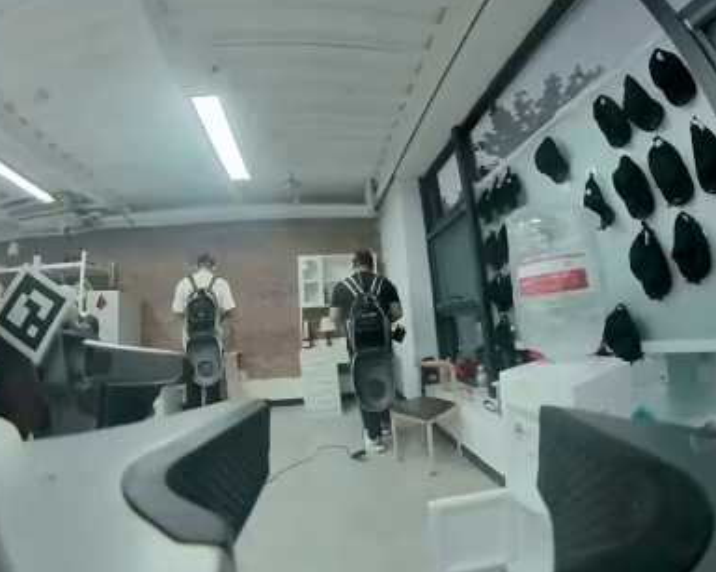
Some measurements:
(1) Could you estimate how much farther the spot at pixel x=265, y=157 is from the camera than the spot at pixel x=448, y=401, in cm? Leave out the unit.
Solution: 109
(2) Need to know the nearer one: the spot at pixel x=592, y=286 or the spot at pixel x=146, y=280.
Solution: spot at pixel x=592, y=286
(3) Camera-to-spot at pixel x=260, y=371 range, in cm? Leave out the unit.
Solution: 365
(4) From this vantage point, how far off is the spot at pixel x=209, y=146, in cm? Leave out the unit.
Solution: 261
(5) What's the z-distance of the spot at pixel x=314, y=382 from the camera, in cm? Leave out the unit.
Solution: 309
